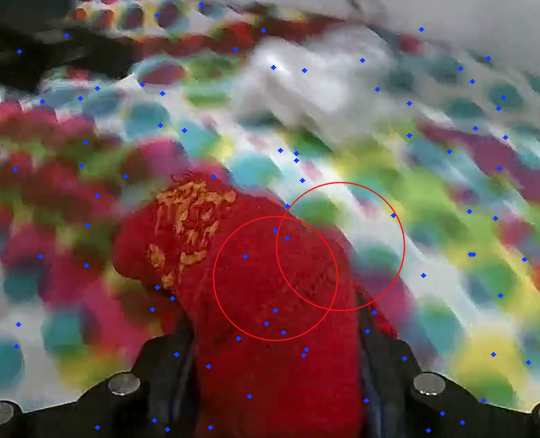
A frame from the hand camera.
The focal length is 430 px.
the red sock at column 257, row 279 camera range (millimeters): 93
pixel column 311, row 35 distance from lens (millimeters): 247
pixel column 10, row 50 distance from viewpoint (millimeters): 97
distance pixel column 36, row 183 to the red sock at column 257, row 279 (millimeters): 154
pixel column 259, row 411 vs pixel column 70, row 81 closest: pixel column 259, row 411
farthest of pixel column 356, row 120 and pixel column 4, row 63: pixel column 356, row 120
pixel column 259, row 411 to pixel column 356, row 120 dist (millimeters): 139
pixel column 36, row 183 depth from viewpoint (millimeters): 192
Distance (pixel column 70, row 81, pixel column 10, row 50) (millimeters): 161
